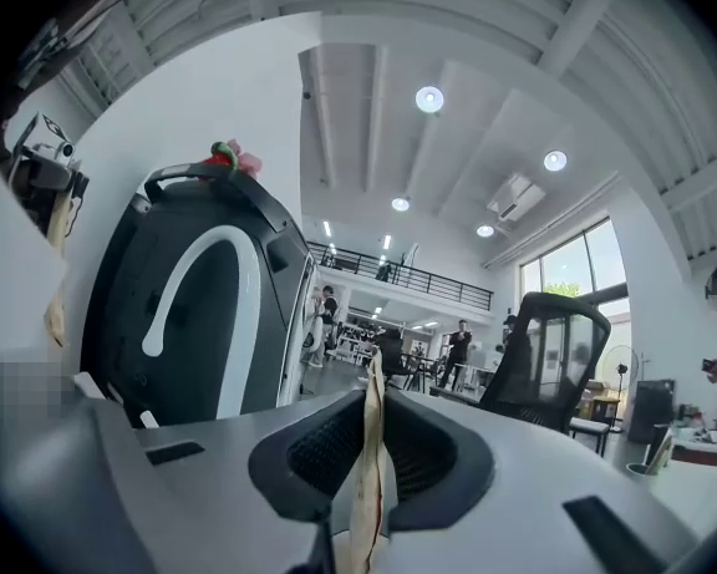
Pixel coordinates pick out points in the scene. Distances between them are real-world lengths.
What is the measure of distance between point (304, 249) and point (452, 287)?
6.546 m

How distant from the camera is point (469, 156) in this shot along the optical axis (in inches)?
158.91

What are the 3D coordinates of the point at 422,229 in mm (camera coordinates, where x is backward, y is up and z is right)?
(-6439, 2094, 2293)

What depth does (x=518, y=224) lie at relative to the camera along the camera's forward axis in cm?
472.2

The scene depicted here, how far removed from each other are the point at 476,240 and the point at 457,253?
2.999 ft

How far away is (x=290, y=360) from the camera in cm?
72.3

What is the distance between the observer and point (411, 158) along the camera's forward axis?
194.88 inches

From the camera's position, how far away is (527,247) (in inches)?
177.76

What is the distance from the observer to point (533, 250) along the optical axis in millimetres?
4305

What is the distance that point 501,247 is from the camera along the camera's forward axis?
5.484 metres

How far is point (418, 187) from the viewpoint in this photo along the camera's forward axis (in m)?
5.653

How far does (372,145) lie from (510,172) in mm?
3961

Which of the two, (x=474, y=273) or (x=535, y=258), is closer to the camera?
(x=535, y=258)

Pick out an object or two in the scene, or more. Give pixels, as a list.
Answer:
- toothbrush (367, 479)

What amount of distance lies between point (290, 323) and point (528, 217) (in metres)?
6.847

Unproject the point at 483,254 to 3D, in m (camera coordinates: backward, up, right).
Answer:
(-6.093, 1.250, 4.609)

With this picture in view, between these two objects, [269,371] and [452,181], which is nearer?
[269,371]
